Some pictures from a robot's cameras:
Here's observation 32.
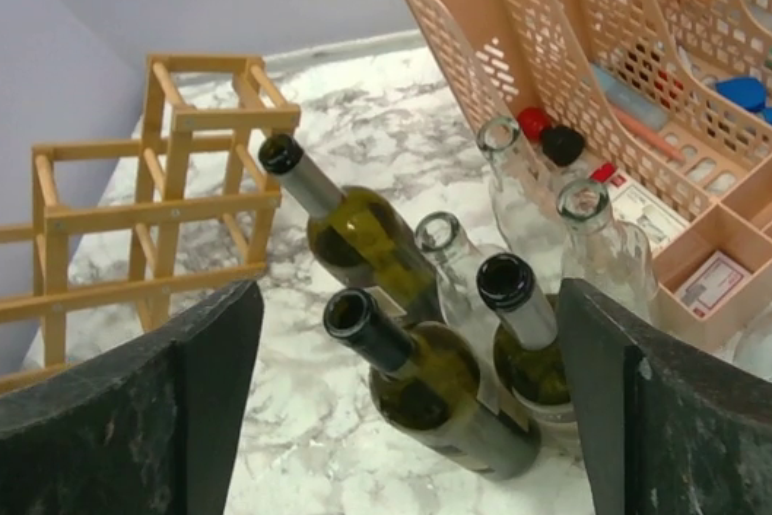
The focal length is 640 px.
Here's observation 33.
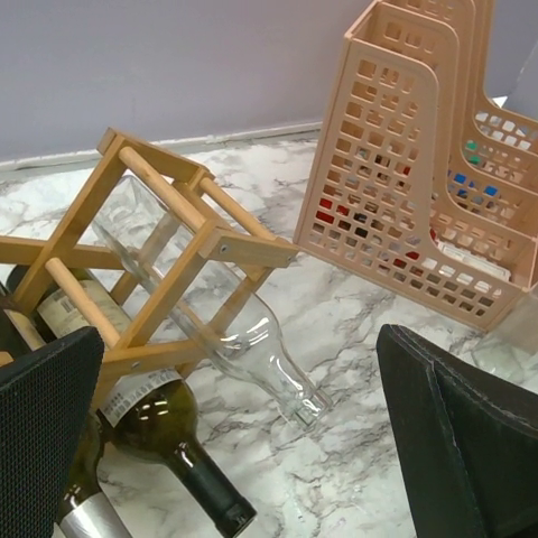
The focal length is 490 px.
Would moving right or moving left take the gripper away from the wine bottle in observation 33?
right
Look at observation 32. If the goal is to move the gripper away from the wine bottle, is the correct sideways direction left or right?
left
